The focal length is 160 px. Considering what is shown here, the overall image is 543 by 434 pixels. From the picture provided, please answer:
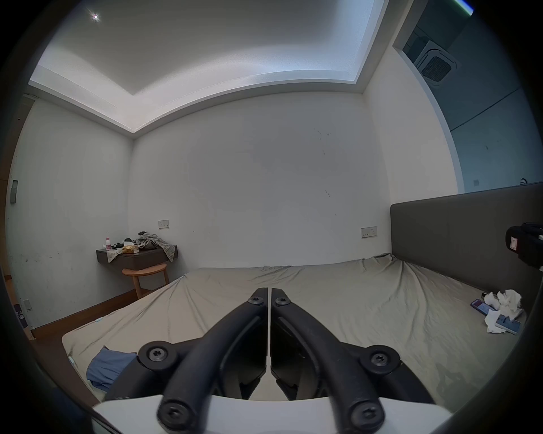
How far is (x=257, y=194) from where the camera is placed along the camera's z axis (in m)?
1.510

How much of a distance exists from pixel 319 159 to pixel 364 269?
1073 millimetres

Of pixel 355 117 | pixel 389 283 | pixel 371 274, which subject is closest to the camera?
pixel 389 283

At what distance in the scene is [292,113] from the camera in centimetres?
147.7

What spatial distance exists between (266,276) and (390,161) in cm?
160.2

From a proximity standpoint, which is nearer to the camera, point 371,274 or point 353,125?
point 371,274

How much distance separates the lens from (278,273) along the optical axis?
1284mm

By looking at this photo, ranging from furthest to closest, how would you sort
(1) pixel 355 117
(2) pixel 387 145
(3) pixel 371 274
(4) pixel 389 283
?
(1) pixel 355 117
(2) pixel 387 145
(3) pixel 371 274
(4) pixel 389 283

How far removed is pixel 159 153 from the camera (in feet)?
5.435

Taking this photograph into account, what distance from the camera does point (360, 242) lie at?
4.577ft

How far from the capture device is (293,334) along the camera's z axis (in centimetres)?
6.3

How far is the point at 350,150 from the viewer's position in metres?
1.408

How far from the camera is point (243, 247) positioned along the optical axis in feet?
5.003

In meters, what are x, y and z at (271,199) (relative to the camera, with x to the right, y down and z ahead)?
(0.000, -0.177, 1.495)

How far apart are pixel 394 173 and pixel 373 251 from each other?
2.625ft

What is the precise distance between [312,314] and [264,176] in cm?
122.8

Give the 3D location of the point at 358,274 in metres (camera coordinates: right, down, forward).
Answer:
(0.640, 0.419, 1.035)

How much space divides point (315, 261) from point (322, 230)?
0.297 m

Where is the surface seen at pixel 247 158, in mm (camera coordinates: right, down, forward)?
(-246, -595, 1523)

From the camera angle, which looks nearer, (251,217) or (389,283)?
(389,283)

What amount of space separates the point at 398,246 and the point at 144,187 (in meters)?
2.976

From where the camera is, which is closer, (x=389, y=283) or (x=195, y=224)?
(x=389, y=283)

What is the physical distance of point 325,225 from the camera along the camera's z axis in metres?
1.437
